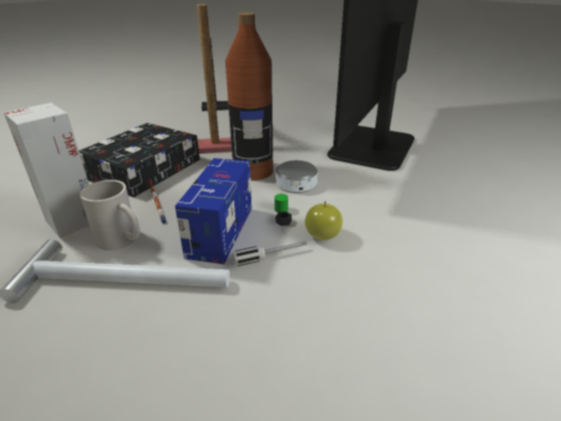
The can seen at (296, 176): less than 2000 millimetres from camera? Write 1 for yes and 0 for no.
1
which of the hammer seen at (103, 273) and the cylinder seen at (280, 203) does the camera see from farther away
The cylinder.
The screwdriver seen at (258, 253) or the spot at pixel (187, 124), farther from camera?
The spot at pixel (187, 124).
